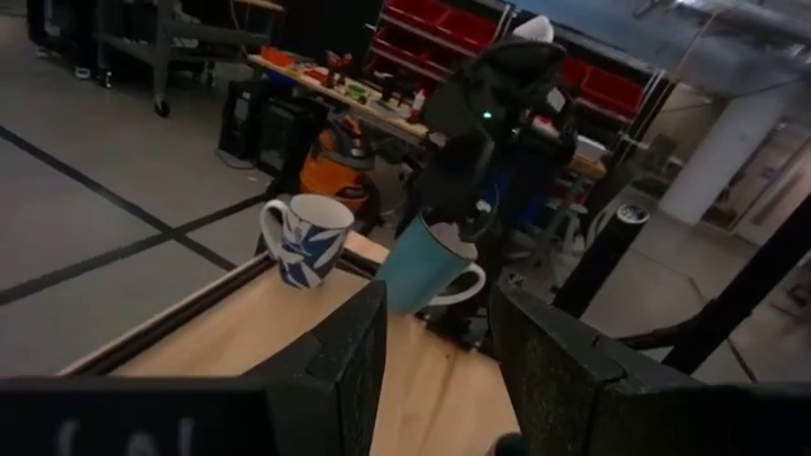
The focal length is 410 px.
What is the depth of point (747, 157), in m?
4.45
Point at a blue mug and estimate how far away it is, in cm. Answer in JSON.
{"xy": [306, 242], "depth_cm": 50.1}
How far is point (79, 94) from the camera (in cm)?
313.2
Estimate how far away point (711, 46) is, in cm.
415.2
